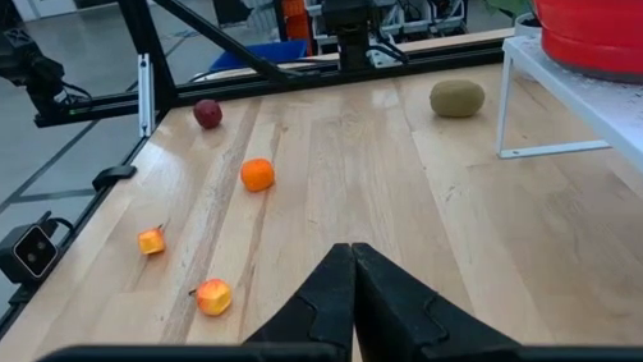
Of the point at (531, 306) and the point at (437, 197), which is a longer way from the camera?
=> the point at (437, 197)
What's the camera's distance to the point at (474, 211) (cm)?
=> about 41.8 cm
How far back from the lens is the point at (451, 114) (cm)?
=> about 58.3 cm
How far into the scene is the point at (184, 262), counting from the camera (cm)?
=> about 41.5 cm
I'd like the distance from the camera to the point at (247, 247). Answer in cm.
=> about 42.2 cm
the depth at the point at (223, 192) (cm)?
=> about 51.4 cm
